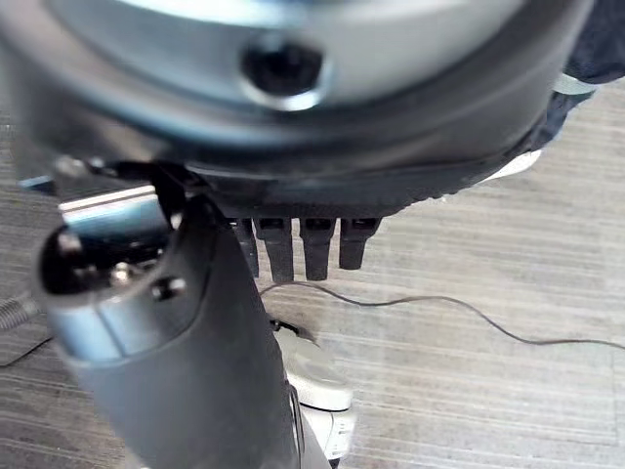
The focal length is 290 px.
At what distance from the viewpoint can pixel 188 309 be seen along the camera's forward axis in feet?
0.178

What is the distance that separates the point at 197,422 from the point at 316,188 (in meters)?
0.059

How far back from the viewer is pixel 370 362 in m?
0.549

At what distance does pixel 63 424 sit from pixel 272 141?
732 millimetres

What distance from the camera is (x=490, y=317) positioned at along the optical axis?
1.873 feet

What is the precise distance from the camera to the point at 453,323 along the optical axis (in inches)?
22.27

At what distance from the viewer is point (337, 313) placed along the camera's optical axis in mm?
568

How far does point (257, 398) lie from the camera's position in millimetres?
78

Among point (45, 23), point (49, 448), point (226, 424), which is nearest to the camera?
point (45, 23)

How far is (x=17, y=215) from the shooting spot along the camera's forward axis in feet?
2.000

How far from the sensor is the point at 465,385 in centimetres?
54.4

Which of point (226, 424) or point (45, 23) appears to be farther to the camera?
point (226, 424)

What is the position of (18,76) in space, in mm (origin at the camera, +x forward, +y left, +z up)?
(42, 43, 25)

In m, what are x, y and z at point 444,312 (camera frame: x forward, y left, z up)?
(0.570, -0.256, -0.129)

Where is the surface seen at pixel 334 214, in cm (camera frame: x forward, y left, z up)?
(9.0, -0.7, 0.9)

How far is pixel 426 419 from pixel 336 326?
0.739 feet

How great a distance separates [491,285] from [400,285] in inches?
7.11

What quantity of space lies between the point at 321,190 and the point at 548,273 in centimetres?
71.2

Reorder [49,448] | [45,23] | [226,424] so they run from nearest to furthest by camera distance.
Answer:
[45,23] → [226,424] → [49,448]

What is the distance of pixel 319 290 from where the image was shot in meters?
0.577

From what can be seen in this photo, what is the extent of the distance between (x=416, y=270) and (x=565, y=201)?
0.362 m

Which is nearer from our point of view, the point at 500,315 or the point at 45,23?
the point at 45,23

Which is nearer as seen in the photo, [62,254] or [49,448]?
[62,254]
